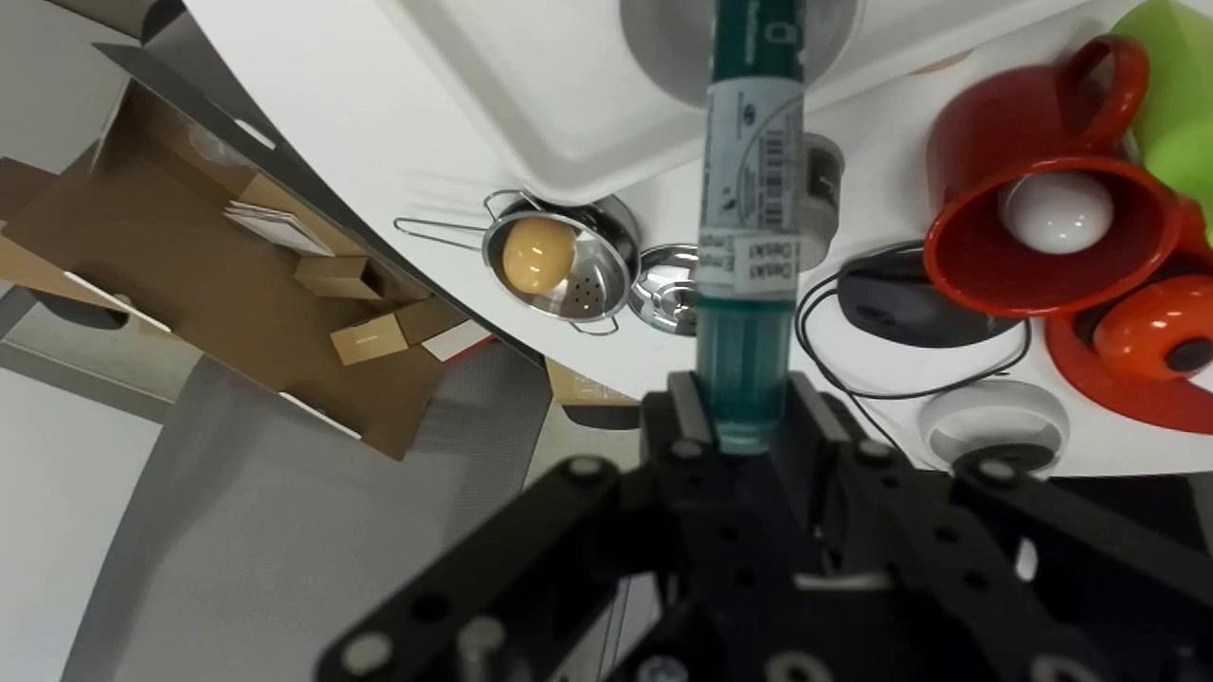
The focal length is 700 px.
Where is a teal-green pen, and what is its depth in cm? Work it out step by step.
Location: (755, 91)
Edge pixels: (701, 225), (798, 228)
Size in pixels = √((798 - 701)² + (228 - 225)²) = 97 px
Real size ≈ 2.1 cm
Depth = focal length · real size / size in pixels = 700 · 2.1 / 97 = 15.2 cm
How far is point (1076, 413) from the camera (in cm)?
49.9
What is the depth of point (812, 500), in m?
0.136
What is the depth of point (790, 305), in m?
0.155
